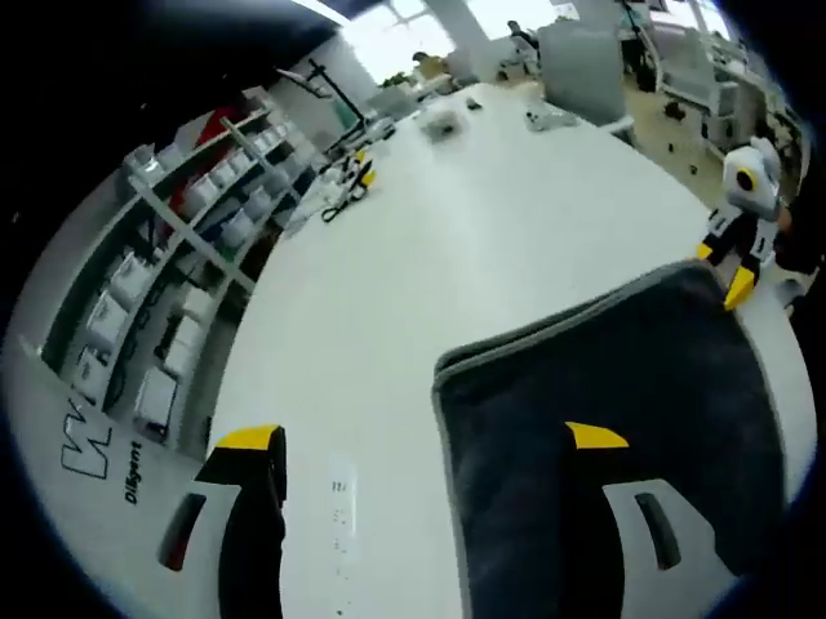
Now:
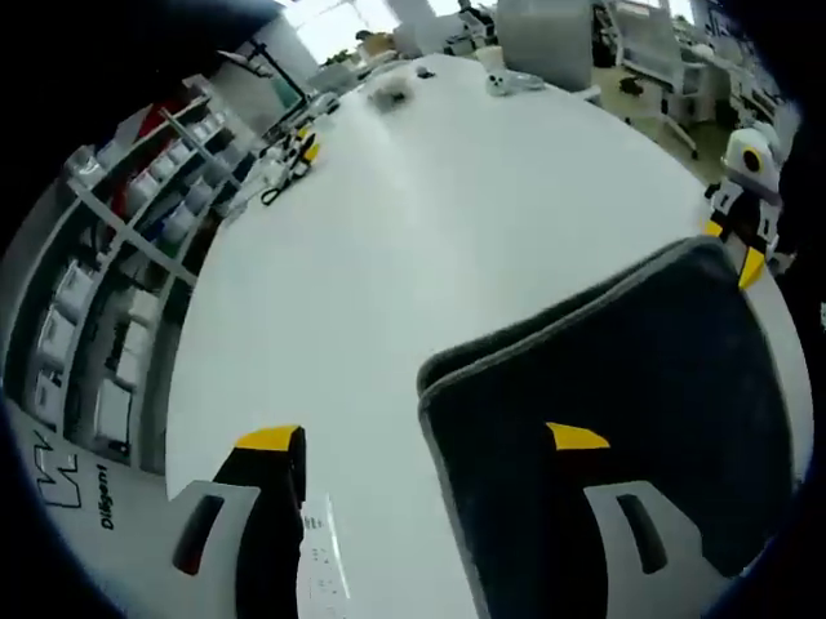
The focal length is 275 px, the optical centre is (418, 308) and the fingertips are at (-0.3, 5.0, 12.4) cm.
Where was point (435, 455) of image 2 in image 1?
[443, 439]
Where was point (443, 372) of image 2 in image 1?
[455, 364]
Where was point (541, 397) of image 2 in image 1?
[554, 396]
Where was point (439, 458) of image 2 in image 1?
[446, 442]
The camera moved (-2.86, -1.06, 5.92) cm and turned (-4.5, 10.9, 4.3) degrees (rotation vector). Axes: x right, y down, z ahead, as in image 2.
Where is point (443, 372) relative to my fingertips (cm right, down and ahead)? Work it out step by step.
Match in image 1: (455, 364)
Lens distortion: small
Without the rotation = (455, 364) rotated by (4.5, -10.9, -4.3) degrees = (406, 340)
Shift in x = 406 - 443 = -37 px
Pixels from centre = 406 - 418 = -12 px
Depth = (focal length * move right - pixels from centre * move ahead) / shift = (275 * (-2.86) - (-12) * 5.92) / (-37) = (-786.5 - (-71.04)) / (-37) = -715.46 / (-37) = 19.3 cm
Right of the camera = (x - centre x) * depth / focal length = (443 - 418) * 19.3 / 275 = 1.8 cm
Down from the camera = (y - centre y) * depth / focal length = (372 - 308) * 19.3 / 275 = 4.5 cm
From the fingertips = (right, down, depth) - fingertips = (1.8, 4.5, 19.3) - (-0.3, 5.0, 12.4) = (2.1, -0.5, 6.9) cm
Would closing now pinch that exact spot? no
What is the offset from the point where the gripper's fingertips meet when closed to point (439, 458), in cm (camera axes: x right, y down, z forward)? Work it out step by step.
Match in image 1: (446, 442)
Lens distortion: too large to triangulate
Estimated depth: about 18.8 cm
Right of the camera: about 1.6 cm
Down from the camera: about 11.5 cm
From the fingertips = (right, down, depth) - fingertips = (1.6, 11.5, 18.8) - (-0.3, 5.0, 12.4) = (1.9, 6.5, 6.4) cm
Would closing now pinch that exact spot? no
